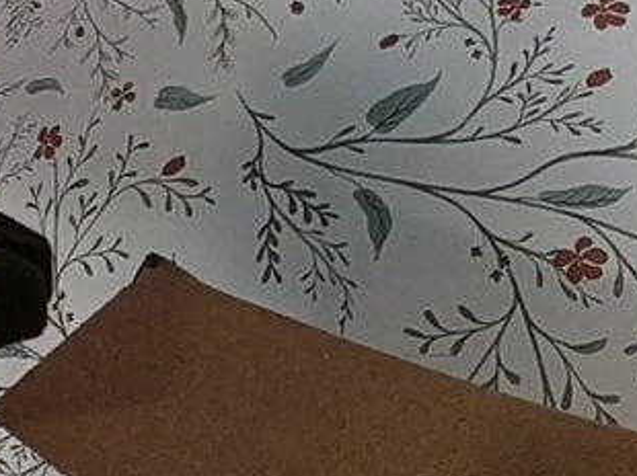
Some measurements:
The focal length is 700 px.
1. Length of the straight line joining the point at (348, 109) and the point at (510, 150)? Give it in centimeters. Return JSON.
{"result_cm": 6.5}
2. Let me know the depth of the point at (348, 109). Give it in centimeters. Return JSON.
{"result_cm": 26.0}
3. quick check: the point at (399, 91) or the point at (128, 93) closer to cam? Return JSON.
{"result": "point at (399, 91)"}
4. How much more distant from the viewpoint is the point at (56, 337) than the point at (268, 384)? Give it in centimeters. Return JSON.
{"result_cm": 15.5}
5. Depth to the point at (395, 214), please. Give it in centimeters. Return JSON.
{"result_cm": 23.8}
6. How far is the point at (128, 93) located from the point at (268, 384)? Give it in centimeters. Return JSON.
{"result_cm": 22.2}
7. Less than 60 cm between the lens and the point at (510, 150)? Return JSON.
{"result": true}
